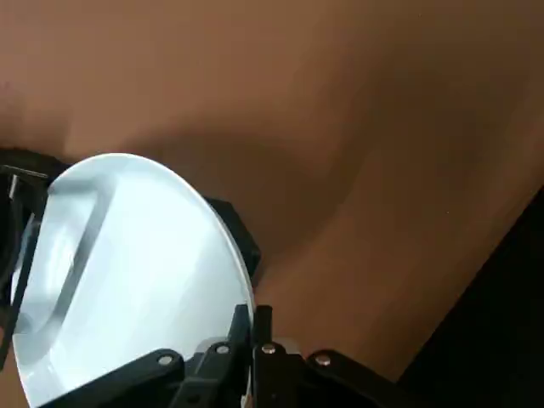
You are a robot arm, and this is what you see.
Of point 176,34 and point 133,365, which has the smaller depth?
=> point 133,365
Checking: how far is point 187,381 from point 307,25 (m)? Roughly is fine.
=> 0.24
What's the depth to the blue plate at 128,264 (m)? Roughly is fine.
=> 0.19
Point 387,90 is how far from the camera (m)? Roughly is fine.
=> 0.30
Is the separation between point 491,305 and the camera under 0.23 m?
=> No.
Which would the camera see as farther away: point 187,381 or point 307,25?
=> point 307,25
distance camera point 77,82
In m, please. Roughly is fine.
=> 0.20
